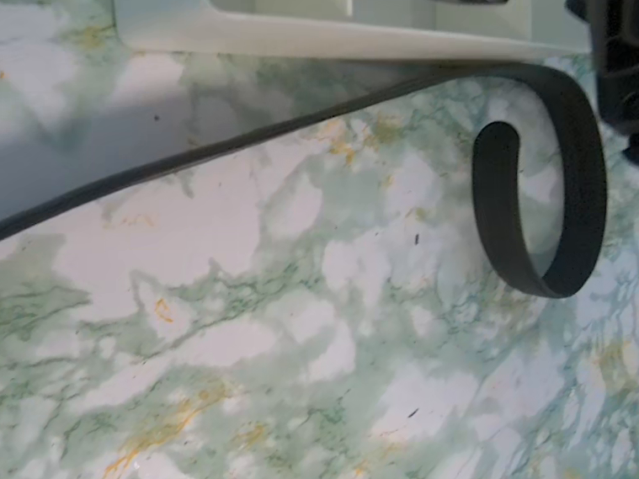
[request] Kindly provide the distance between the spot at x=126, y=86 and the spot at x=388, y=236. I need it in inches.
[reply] 7.2
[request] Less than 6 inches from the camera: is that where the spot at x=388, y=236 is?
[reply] no
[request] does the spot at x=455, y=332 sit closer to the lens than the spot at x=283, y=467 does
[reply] no
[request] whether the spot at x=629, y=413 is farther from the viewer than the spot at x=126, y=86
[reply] yes
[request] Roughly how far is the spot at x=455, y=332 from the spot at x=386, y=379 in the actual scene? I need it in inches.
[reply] 2.9
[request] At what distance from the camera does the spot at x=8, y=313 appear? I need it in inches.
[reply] 8.0
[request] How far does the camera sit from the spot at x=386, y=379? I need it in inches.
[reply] 14.2
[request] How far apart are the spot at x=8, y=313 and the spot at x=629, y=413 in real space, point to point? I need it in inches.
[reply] 25.4
